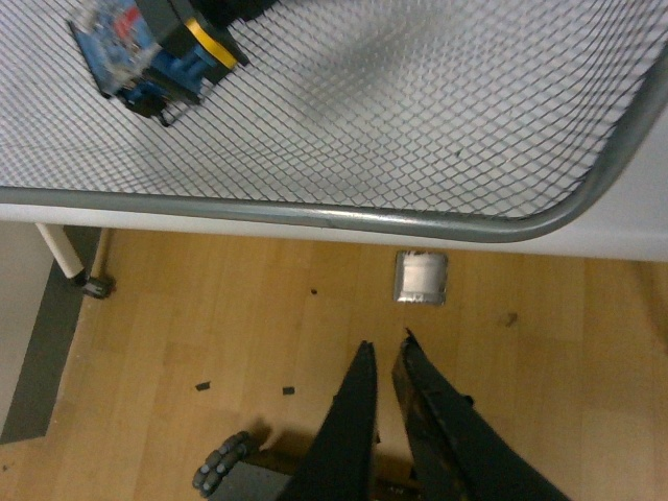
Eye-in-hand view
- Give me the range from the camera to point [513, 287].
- 34.7 inches
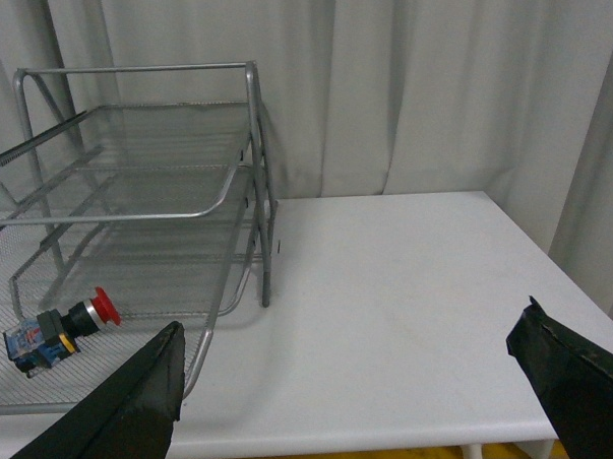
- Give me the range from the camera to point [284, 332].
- 18.4 inches
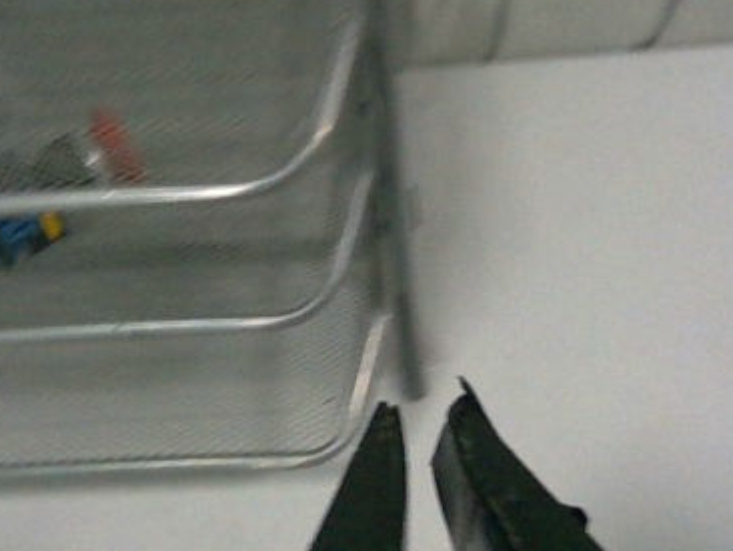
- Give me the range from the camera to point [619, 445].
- 13.5 inches
